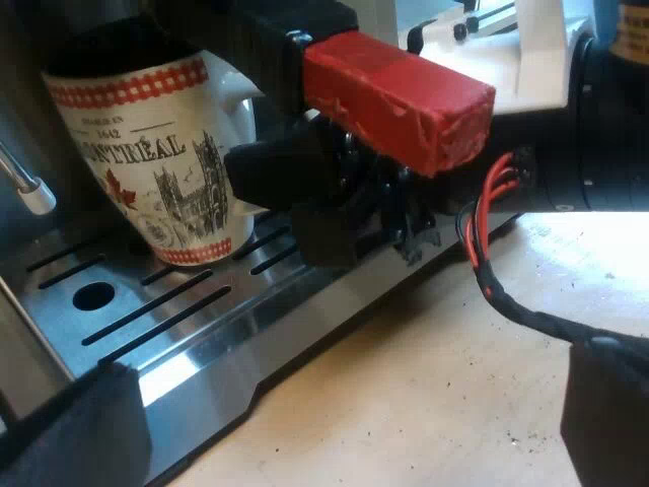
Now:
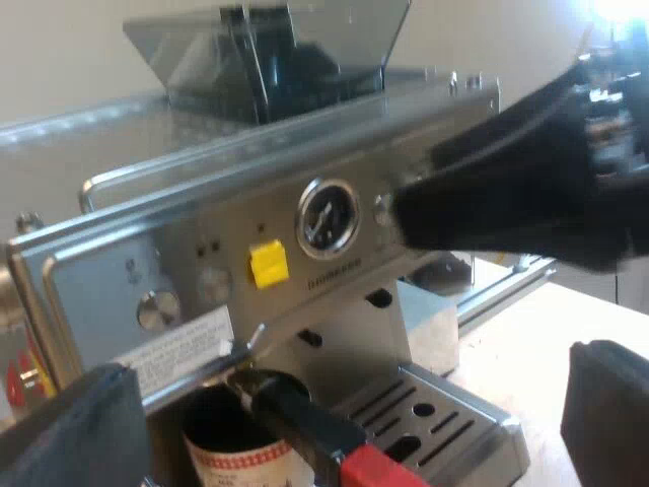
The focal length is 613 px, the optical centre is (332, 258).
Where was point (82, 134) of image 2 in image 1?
out of view
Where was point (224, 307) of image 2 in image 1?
out of view
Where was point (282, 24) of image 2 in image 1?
out of view
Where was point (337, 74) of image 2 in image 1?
out of view
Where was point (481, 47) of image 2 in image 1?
out of view
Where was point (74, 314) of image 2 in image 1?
out of view
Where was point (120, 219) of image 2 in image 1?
out of view
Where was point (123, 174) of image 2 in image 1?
out of view
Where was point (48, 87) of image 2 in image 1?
out of view
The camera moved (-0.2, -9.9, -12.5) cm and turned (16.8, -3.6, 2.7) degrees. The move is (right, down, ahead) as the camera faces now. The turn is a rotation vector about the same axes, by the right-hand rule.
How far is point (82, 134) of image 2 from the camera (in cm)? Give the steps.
Same point in image 1: out of view, so can't triangulate
Depth: about 43.0 cm
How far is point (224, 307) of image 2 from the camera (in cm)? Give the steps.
Same point in image 1: out of view, so can't triangulate
Depth: about 30.5 cm
